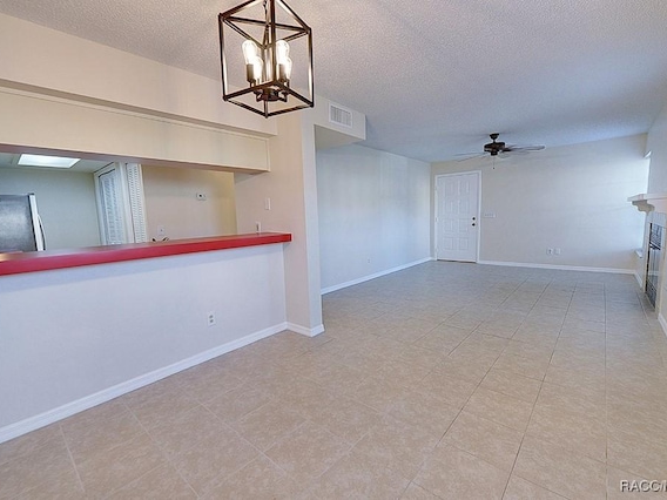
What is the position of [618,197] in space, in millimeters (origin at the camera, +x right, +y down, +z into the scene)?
(4877, -897, 5344)

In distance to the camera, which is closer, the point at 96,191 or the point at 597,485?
the point at 597,485

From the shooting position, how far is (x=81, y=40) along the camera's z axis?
1930mm

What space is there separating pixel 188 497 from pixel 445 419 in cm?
139

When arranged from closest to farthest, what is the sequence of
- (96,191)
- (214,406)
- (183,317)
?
(214,406)
(183,317)
(96,191)

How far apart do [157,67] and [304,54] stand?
1.10 m

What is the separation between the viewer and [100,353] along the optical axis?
207 centimetres

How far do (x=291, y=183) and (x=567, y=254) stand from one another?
564 cm

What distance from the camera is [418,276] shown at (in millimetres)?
5767

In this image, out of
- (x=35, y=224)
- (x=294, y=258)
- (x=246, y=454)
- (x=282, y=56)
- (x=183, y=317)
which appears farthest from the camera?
(x=35, y=224)

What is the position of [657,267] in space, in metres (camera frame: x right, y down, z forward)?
(3.67, 0.19, 3.54)

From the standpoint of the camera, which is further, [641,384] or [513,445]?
[641,384]

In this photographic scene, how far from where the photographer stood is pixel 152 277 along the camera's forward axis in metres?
2.31

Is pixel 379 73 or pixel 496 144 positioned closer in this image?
pixel 379 73

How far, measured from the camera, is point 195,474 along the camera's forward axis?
1464 millimetres

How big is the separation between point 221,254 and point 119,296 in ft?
2.73

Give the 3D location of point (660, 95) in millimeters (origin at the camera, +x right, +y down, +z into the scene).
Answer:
(3410, -1613, 3259)

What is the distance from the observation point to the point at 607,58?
241cm

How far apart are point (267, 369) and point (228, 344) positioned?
56cm

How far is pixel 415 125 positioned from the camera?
4.04 meters

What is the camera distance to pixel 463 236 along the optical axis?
7.09 m

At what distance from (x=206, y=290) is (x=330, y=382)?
1306 millimetres

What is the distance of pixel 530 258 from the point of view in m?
6.28
